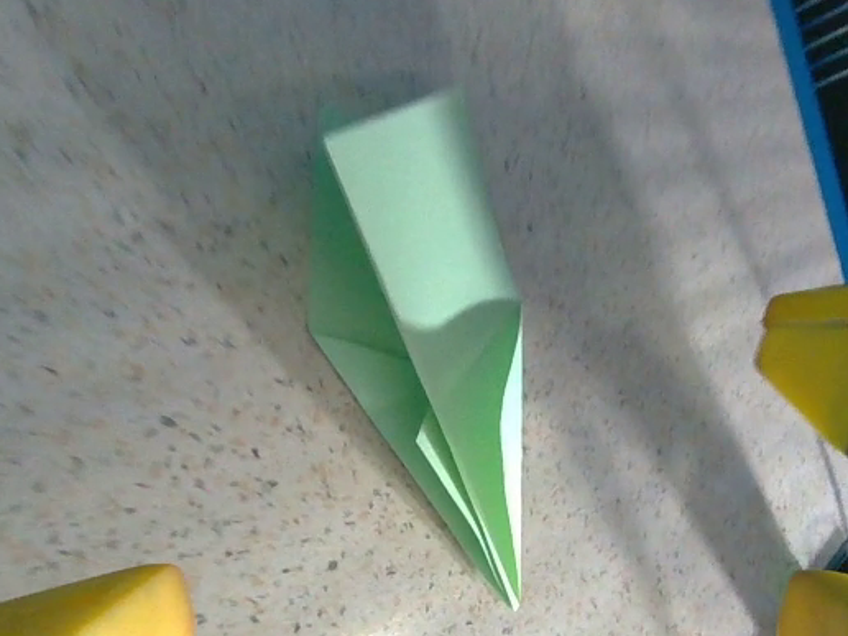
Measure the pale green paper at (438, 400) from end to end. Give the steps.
Physical span ≈ 17.8 cm
Edges: (359, 122), (490, 580)
Span in pixels = √((490 − 359)² + (580 − 122)²) = 476 px
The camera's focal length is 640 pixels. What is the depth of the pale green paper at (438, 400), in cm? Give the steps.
Depth = focal length × physical span ÷ span in pixels = 640 × 17.8 ÷ 476 = 23.9 cm
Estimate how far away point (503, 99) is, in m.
0.316
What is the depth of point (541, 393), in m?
0.303
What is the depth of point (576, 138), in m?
0.349
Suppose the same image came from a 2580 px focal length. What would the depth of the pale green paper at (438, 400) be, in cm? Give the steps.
Depth = focal length × physical span ÷ span in pixels = 2580 × 17.8 ÷ 476 = 96.5 cm
